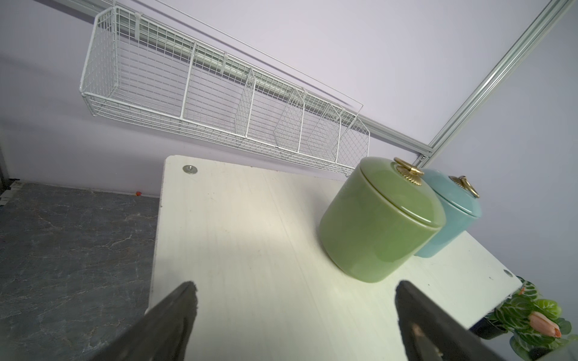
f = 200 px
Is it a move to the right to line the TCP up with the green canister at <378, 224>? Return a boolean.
True
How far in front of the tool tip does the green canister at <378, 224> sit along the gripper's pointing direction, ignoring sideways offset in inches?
~2.2 inches.
